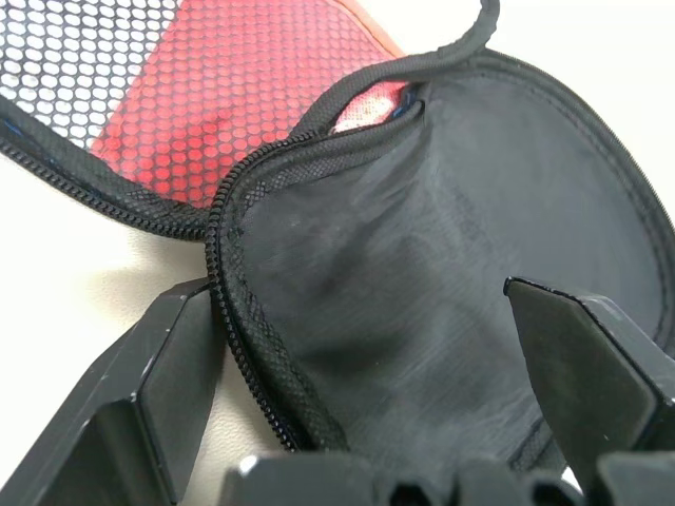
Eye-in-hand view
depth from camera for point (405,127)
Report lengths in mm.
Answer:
150 mm
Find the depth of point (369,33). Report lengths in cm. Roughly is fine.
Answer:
16 cm
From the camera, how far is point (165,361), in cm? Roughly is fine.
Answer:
7 cm
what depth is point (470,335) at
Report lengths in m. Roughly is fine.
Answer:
0.13 m
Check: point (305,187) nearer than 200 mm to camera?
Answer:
yep
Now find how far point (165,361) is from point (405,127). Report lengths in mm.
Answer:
117 mm
